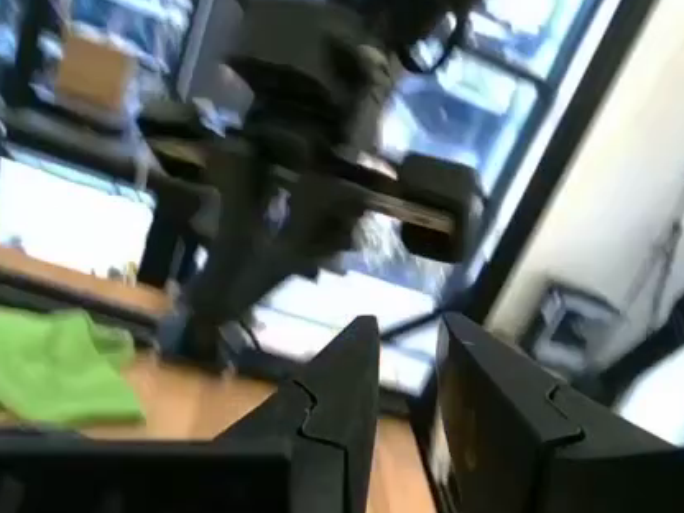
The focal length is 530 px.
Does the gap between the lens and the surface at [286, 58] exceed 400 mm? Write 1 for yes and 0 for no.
0

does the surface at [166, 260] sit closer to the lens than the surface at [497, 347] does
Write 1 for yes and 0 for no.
0

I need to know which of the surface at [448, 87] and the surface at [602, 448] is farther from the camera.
The surface at [448, 87].

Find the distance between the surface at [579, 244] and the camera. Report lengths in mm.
3642 mm.

